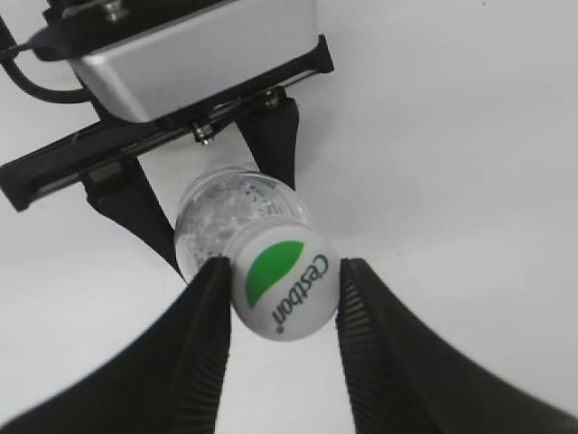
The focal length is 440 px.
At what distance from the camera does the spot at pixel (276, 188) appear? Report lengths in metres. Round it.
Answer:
0.17 m.
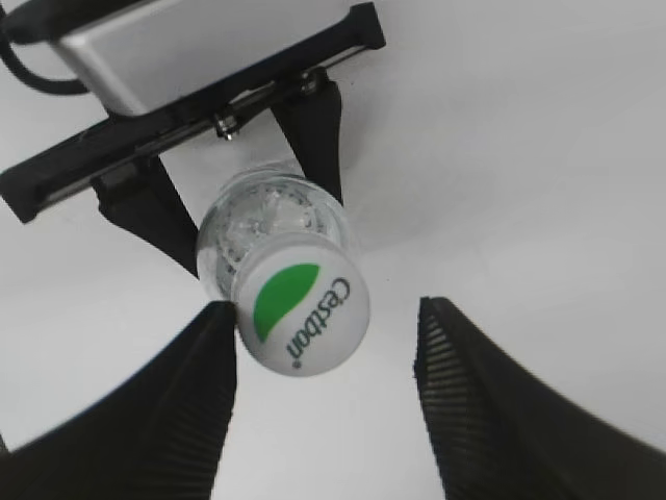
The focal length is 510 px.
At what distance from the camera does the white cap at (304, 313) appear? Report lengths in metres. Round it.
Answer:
0.11 m.
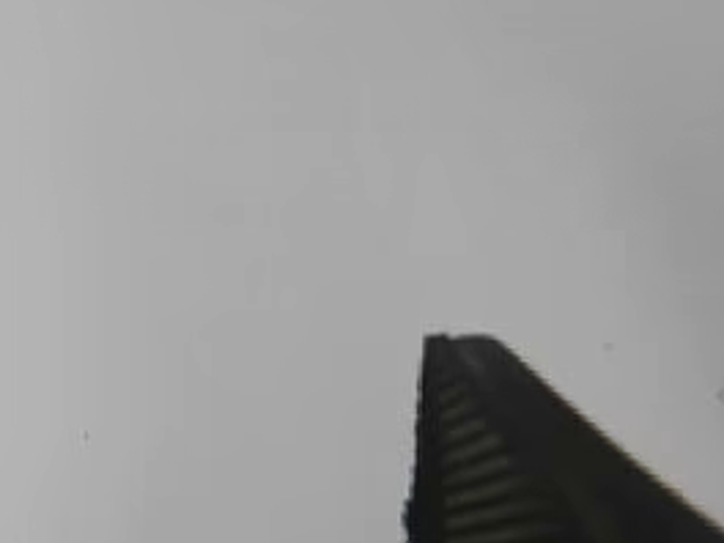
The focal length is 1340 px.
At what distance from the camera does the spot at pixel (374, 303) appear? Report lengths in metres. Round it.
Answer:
0.42 m.
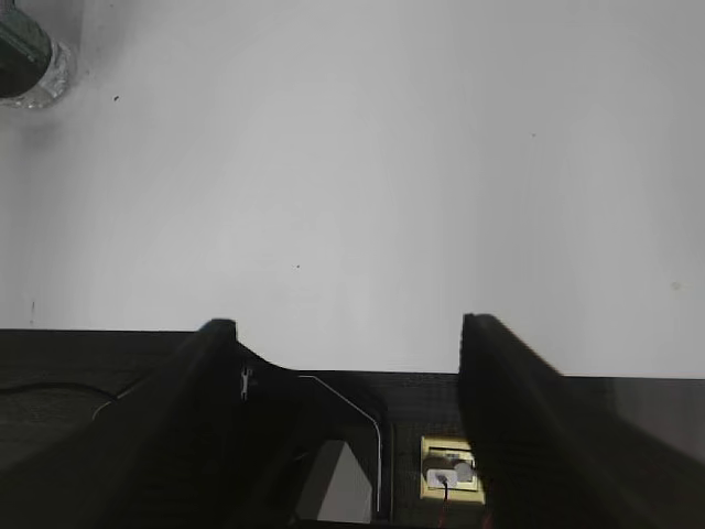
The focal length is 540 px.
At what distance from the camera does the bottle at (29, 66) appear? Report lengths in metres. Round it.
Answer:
0.35 m.
